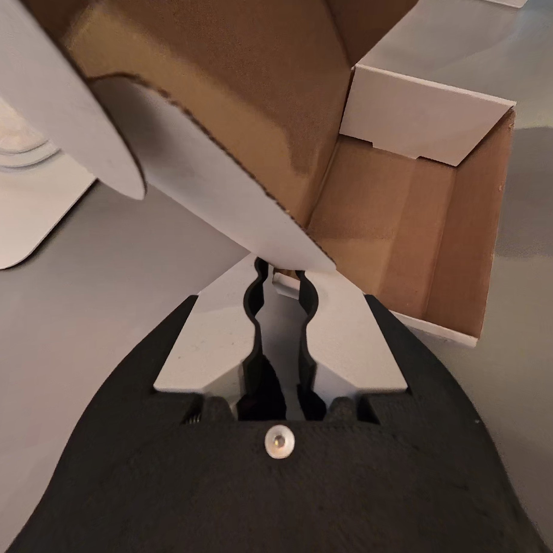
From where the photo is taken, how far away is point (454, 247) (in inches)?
6.29

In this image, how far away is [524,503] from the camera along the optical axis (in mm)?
142

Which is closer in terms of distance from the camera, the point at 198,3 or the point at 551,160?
the point at 198,3

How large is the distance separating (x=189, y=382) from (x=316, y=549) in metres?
0.042

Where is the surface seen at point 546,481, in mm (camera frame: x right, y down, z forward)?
(164, 124, 144)

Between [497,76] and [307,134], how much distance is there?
23.7cm

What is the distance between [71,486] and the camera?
48 mm

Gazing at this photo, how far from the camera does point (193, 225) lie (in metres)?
0.195

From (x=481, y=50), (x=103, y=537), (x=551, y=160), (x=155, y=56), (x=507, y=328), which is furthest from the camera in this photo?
(x=481, y=50)

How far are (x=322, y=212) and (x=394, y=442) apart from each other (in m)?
0.166

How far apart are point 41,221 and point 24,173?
5.0 cm

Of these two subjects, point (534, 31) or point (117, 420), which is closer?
point (117, 420)

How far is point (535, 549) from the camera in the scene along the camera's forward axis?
0.039 meters

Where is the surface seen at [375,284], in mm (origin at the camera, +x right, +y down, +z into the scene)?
(73, 6, 177)

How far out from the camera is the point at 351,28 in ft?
0.437

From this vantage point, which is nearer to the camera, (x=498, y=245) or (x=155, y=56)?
(x=155, y=56)

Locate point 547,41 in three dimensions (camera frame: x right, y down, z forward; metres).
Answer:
(0.265, -0.230, 0.227)

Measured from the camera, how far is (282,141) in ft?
0.380

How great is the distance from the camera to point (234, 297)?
0.309ft

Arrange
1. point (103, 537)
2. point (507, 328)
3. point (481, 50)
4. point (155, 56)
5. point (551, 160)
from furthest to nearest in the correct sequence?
point (481, 50) → point (551, 160) → point (507, 328) → point (155, 56) → point (103, 537)

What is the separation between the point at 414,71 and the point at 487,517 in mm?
314

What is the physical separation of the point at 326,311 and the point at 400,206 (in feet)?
0.486

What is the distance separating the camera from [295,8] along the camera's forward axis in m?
0.103
